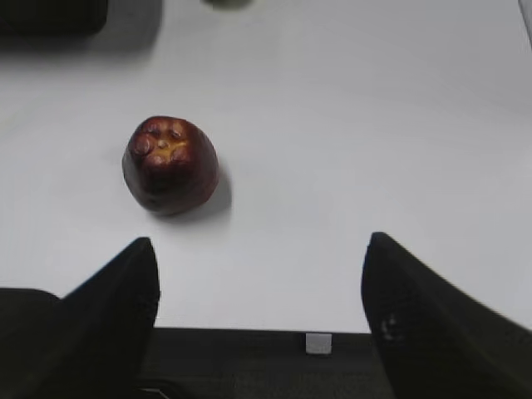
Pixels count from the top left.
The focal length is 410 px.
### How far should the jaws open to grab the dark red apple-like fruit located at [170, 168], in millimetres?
67 millimetres

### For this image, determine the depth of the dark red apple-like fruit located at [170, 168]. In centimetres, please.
26.2 centimetres

